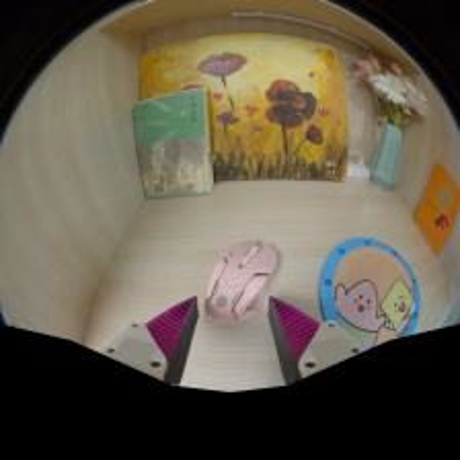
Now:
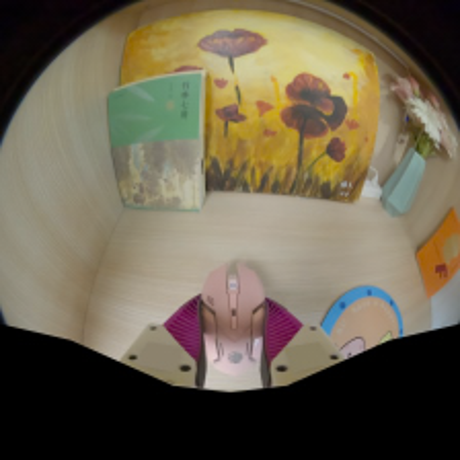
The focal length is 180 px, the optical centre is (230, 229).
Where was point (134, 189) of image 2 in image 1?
[155, 181]
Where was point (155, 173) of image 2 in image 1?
[173, 165]
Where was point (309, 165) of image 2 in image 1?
[294, 150]
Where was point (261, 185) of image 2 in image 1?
[258, 171]
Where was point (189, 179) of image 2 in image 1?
[200, 167]
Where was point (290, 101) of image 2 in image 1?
[270, 103]
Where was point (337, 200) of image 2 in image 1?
[326, 179]
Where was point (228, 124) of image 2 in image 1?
[227, 125]
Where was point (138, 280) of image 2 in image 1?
[157, 242]
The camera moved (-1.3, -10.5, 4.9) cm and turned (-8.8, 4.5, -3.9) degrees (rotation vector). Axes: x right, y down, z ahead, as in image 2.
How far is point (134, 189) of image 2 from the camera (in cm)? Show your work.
Match in image 1: (155, 181)
Lens distortion: too large to triangulate
Depth by eye ≈ 29.3 cm
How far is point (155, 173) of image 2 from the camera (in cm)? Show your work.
Match in image 1: (173, 165)
Lens distortion: too large to triangulate
Depth by eye ≈ 27.3 cm
